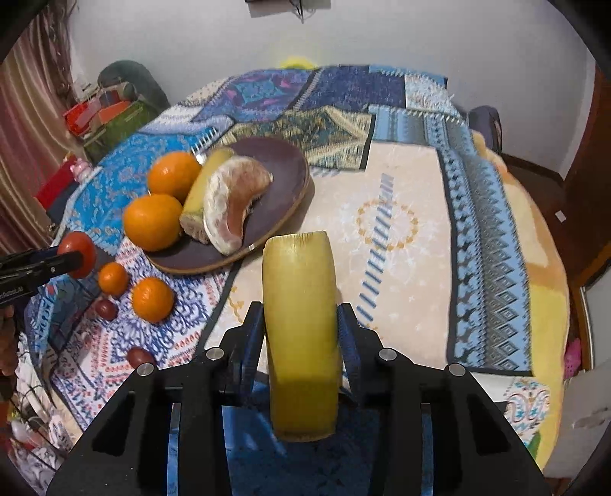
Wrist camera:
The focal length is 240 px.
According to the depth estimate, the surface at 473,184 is 8 inches from the camera.
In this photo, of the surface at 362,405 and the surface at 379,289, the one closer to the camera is the surface at 362,405.
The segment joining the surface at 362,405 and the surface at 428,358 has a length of 4 inches.
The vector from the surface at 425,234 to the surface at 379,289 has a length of 3 inches.
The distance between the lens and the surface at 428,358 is 5 inches.
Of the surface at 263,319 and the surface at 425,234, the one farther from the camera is the surface at 425,234.
